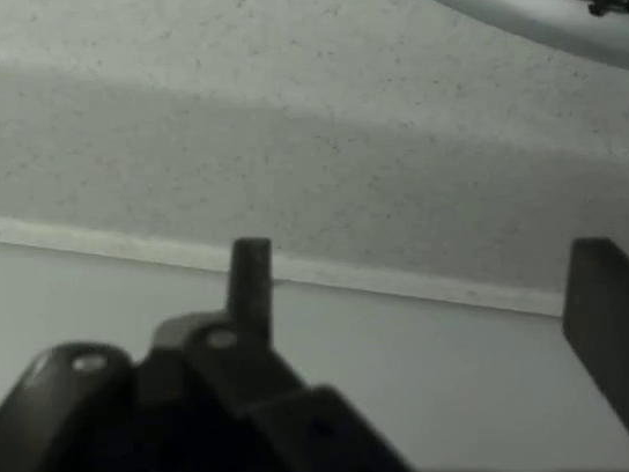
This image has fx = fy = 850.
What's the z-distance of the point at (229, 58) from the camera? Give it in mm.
377 mm

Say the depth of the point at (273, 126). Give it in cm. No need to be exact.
38 cm

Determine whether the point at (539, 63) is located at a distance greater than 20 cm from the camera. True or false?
True

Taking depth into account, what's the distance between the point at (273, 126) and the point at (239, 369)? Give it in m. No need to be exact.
0.27 m

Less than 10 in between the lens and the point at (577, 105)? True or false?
False

